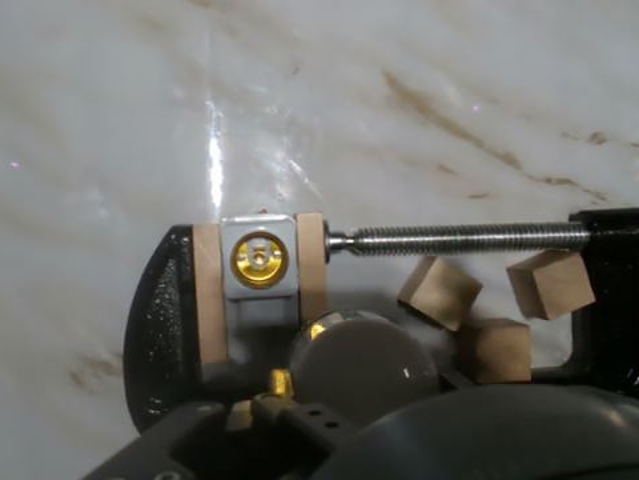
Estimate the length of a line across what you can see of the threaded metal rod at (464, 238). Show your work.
True size ≈ 14.5 cm
Edges: (326, 243), (590, 235)
Size in the image = sqrt((590 - 326)^2 + (243 - 235)^2) = 264 px
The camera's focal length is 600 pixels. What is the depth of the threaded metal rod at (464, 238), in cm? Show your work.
Distance from the camera = focal length * true size / size in the image = 600 * 14.5 / 264 = 33.0 cm
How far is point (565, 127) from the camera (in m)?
0.353
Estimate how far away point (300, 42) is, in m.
0.349
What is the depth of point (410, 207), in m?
0.351
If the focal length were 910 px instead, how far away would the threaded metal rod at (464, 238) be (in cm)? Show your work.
Distance from the camera = focal length * true size / size in the image = 910 * 14.5 / 264 = 50.0 cm
